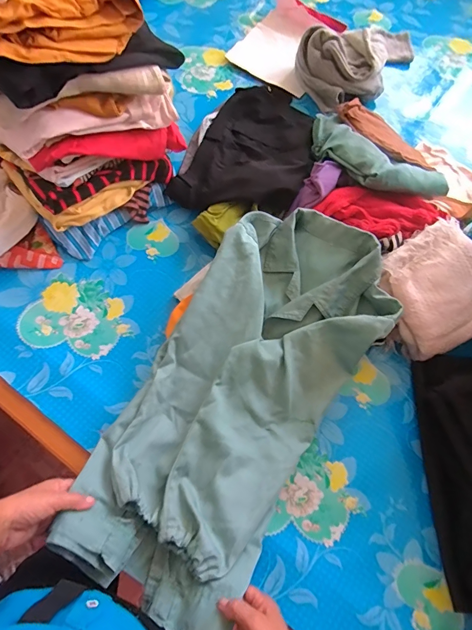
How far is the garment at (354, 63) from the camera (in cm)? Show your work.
Opposite edges: (295, 59), (413, 58)
Real span ≈ 30.2 cm
Span in pixels = √((413 - 295)² + (59 - 58)²) = 118 px
Focal length ≈ 360 px
Depth = focal length · real span / span in pixels = 360 · 30.2 / 118 = 92.1 cm
